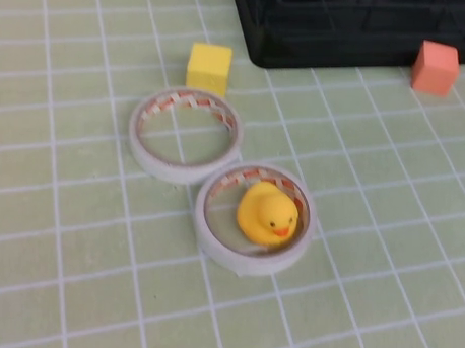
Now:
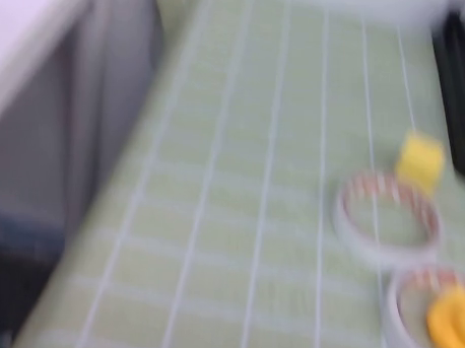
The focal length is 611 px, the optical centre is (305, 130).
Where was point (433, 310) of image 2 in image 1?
[241, 211]
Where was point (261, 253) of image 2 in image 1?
[62, 209]
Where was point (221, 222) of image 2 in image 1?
[12, 190]
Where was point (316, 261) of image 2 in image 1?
[122, 199]
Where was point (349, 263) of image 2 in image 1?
[156, 190]
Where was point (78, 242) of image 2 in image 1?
out of view
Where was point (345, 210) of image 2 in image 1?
[143, 138]
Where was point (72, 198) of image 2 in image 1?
out of view
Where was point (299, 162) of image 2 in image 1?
[86, 99]
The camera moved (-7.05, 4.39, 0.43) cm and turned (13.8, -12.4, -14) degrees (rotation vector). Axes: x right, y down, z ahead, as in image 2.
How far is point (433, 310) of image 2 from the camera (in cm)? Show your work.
Same point in image 1: (241, 211)
Lens distortion: small
With the camera's turn undone = (241, 211) rotated by (-13.8, 12.4, 14) degrees = (336, 365)
Shift in x = 336 - 433 = -97 px
Pixels from centre = 336 - 305 = 31 px
Depth = (focal length × move right - pixels from centre × move ahead) / shift = (611 × (-7.05) - 31 × 0.43) / (-97) = (-4307.55 - 13.33) / (-97) = -4320.88 / (-97) = 44.5 cm
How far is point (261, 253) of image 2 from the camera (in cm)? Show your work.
Same point in image 1: (62, 209)
Lens distortion: small
With the camera's turn undone = (62, 209) rotated by (-13.8, 12.4, 14) degrees = (167, 309)
Shift in x = 167 - 261 = -94 px
Pixels from centre = 167 - 305 = -138 px
Depth = (focal length × move right - pixels from centre × move ahead) / shift = (611 × (-7.05) - (-138) × 0.43) / (-94) = (-4307.55 - (-59.34)) / (-94) = -4248.21 / (-94) = 45.2 cm
